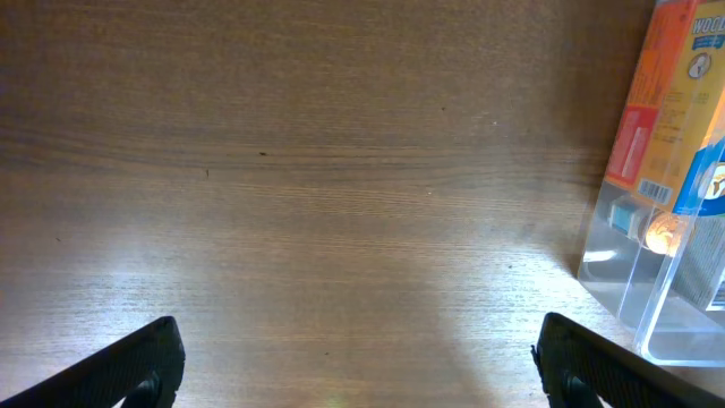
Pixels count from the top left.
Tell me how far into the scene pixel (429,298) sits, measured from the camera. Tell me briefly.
Maybe 37.4 cm.

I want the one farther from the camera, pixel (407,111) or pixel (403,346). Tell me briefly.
My answer is pixel (403,346).

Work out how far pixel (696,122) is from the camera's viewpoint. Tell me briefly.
About 25.0 cm.

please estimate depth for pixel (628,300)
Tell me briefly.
It's roughly 31.1 cm from the lens.

